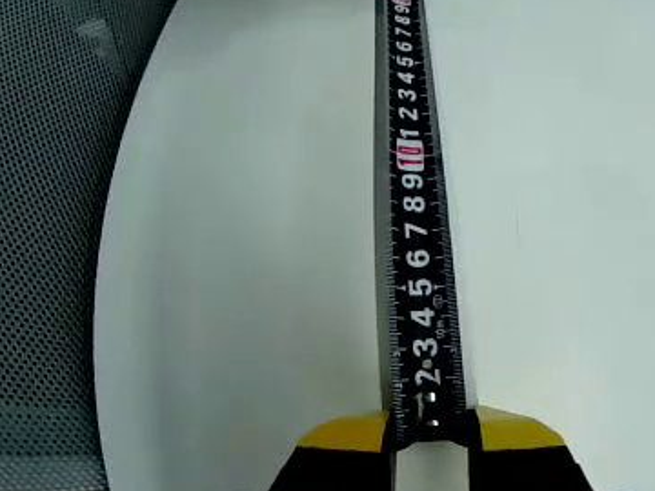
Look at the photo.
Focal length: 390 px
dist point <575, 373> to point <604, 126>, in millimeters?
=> Around 111 mm, point to point.
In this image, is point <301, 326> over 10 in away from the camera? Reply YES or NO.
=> NO
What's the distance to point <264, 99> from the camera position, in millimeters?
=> Depth: 177 mm.
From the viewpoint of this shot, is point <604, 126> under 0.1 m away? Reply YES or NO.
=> NO
